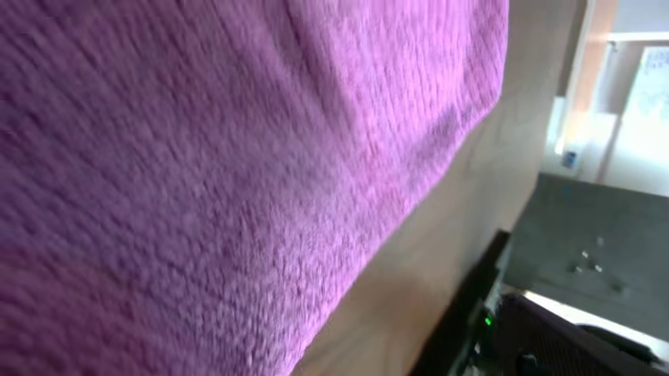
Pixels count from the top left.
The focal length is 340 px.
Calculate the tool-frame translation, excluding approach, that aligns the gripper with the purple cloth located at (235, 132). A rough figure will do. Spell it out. left: one inch, up: two inches
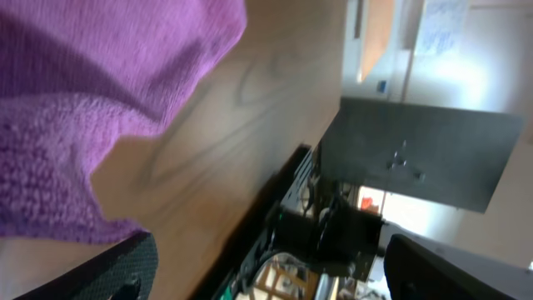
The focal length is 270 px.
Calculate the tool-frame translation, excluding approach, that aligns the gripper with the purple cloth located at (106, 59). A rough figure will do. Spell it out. left: four inches, up: two inches
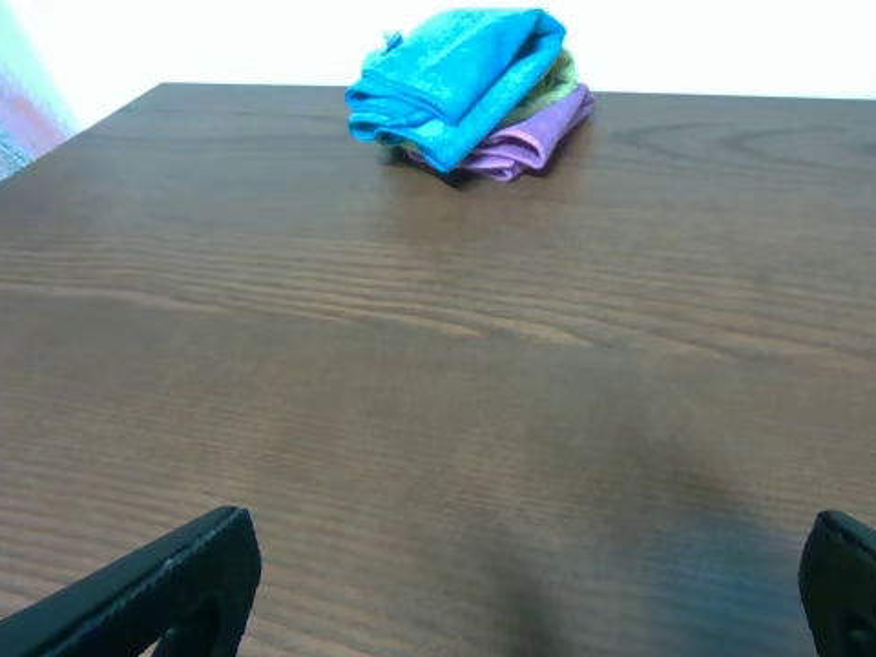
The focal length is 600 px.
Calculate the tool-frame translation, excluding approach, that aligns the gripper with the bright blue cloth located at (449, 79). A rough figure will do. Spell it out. left: two inches, up: two inches
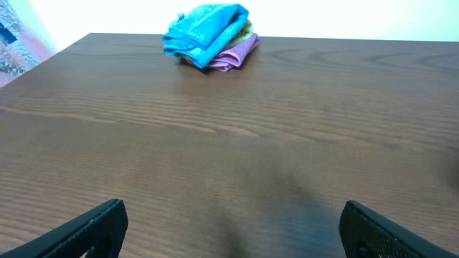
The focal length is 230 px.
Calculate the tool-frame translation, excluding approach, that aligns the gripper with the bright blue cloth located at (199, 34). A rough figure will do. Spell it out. left: two inches, up: two inches
